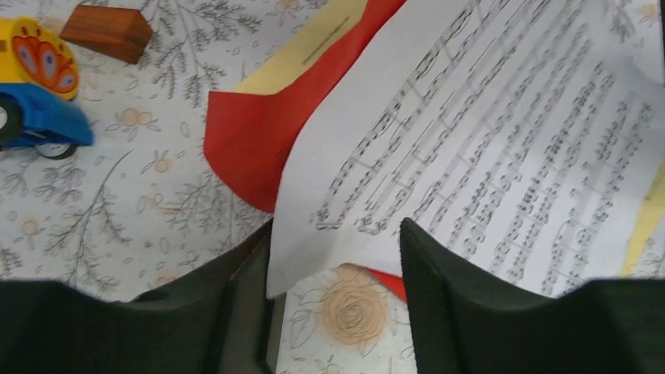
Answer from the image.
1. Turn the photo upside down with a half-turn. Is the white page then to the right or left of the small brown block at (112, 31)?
left
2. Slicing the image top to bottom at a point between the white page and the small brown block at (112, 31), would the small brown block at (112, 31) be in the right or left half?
left
